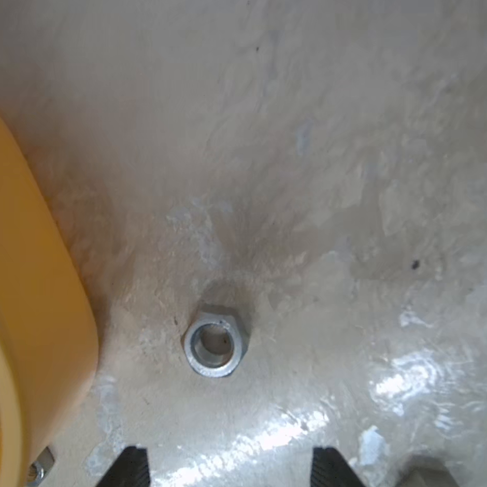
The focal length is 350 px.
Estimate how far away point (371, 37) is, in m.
0.125
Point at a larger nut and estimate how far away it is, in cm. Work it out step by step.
Pixel: (216, 338)
Edges: (197, 372), (234, 312)
Size in the image = √((234 - 197)² + (372 - 312)²) = 70 px
True size ≈ 2.7 cm
Distance = focal length · true size / size in the image = 350 · 2.7 / 70 = 13.5 cm
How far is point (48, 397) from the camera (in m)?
0.108
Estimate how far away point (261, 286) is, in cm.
14.4
